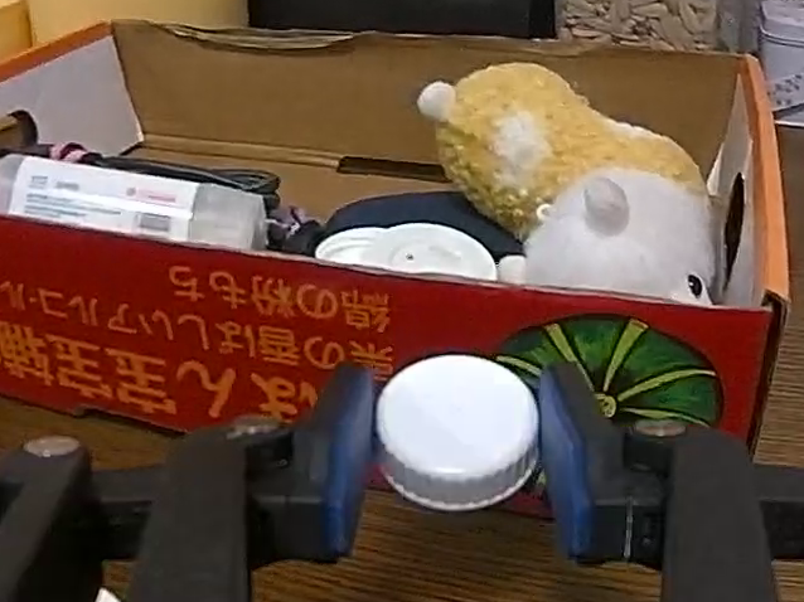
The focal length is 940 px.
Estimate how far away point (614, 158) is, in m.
0.306
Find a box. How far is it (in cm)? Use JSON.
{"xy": [177, 338], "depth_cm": 23.5}
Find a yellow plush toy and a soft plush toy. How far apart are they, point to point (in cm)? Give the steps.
Yellow plush toy: at (519, 134), depth ~ 31.3 cm
Soft plush toy: at (604, 202), depth ~ 25.0 cm
Difference in the image plane ~ 2.8 cm
Depth difference = 31.3 - 25.0 = 6.3 cm
Straight-line distance = sqrt(difference in the image plane**2 + depth difference**2) = sqrt(2.8**2 + 6.3**2) = 6.9 cm
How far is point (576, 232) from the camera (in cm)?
25.6
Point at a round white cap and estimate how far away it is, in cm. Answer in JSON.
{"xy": [456, 418], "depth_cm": 13.4}
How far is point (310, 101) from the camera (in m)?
0.453
